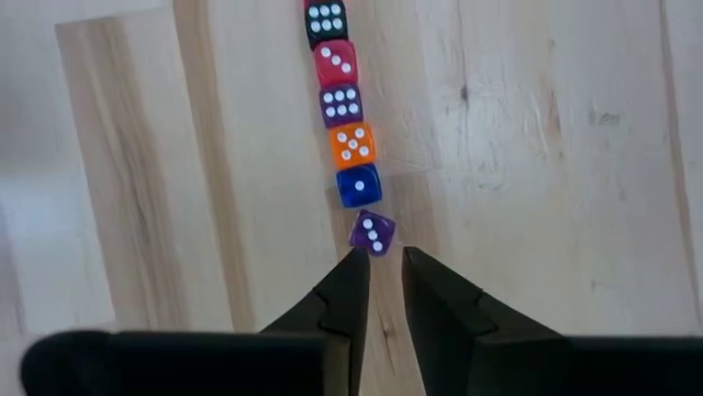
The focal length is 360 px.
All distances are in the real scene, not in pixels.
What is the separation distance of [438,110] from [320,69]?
1.79 inches

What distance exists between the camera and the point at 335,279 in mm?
80

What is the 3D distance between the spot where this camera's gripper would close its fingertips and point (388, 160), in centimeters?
4.0

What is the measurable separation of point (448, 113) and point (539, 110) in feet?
0.11

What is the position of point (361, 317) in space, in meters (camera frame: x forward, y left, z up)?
(0.073, -0.002, -0.024)

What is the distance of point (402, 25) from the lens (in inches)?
5.09

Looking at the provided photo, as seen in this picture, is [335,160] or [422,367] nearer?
[422,367]

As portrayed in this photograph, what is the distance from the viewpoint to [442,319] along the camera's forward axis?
0.231ft

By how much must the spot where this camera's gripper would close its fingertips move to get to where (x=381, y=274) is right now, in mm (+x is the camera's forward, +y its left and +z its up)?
(25, 0, -10)

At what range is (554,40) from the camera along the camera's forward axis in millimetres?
130

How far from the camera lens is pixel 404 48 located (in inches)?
5.11

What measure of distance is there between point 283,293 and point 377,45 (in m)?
0.10

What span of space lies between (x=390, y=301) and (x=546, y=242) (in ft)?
0.21

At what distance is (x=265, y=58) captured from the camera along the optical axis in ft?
0.43

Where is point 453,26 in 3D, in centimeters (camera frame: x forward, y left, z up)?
(12.9, -3.6, 6.2)

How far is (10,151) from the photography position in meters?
0.13

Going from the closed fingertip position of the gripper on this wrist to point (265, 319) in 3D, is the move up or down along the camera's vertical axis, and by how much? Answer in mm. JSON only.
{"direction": "down", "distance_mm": 27}

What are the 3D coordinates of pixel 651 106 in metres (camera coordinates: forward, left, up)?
(0.131, -0.111, 0.034)

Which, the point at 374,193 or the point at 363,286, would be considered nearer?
the point at 363,286

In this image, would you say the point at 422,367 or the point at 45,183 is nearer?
the point at 422,367

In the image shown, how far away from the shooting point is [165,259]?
5.27 inches

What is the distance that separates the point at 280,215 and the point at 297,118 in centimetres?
3.6

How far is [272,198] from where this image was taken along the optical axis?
0.436 ft

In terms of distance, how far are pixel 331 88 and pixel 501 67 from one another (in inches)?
2.51

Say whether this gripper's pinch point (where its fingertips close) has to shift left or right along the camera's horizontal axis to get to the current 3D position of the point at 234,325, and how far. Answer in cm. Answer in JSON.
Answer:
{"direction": "left", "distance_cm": 5.6}
